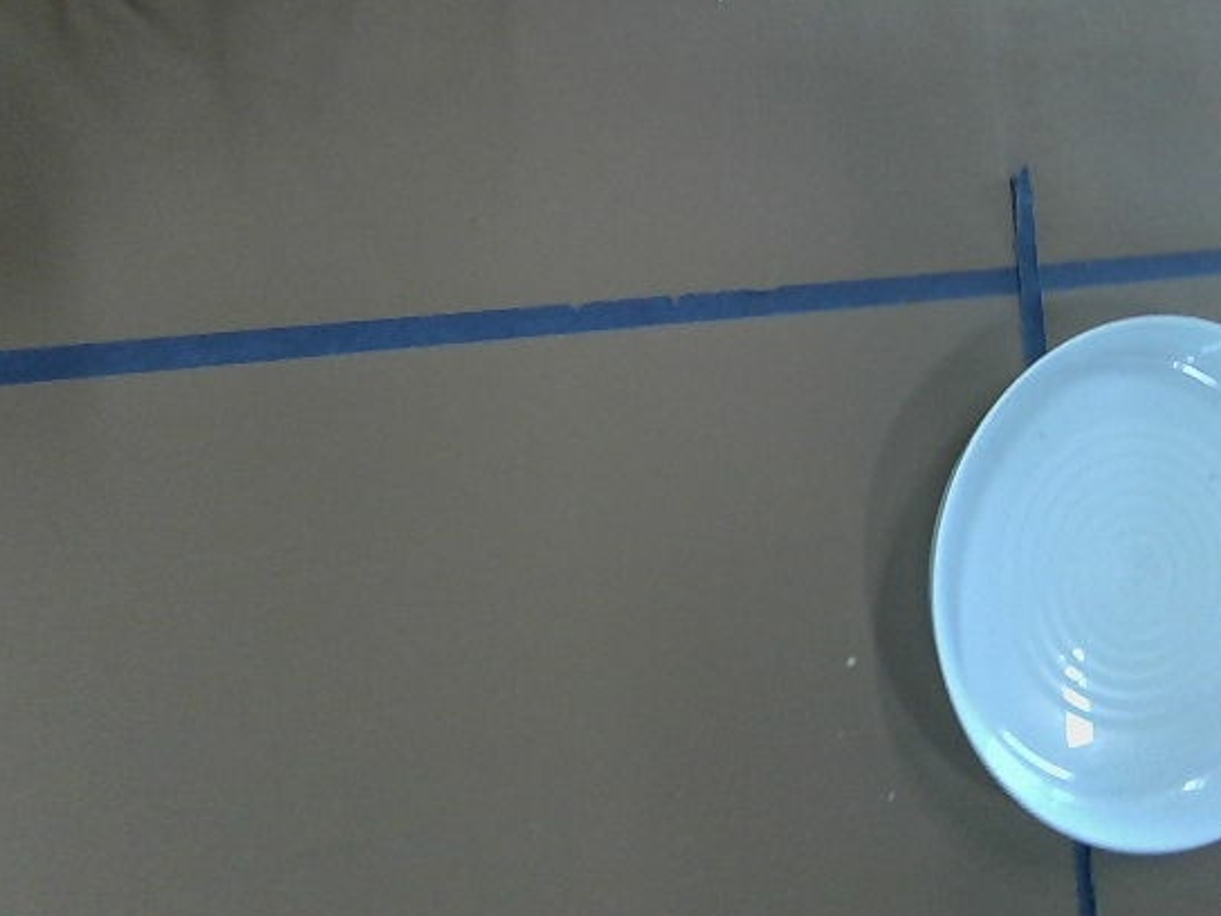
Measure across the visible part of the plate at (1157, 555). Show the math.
Actual size ≈ 19.2 cm
Edge pixels: (1154, 317), (1154, 852)
Size in pixels = 852 - 317 = 535 px
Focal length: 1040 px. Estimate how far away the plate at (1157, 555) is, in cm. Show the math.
Depth = focal length · actual size / size in pixels = 1040 · 19.2 / 535 = 37.3 cm
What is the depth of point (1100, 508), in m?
0.382
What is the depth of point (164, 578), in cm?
30.7
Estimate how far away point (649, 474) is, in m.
0.345
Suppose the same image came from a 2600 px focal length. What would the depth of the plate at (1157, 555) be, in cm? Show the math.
Depth = focal length · actual size / size in pixels = 2600 · 19.2 / 535 = 93.3 cm
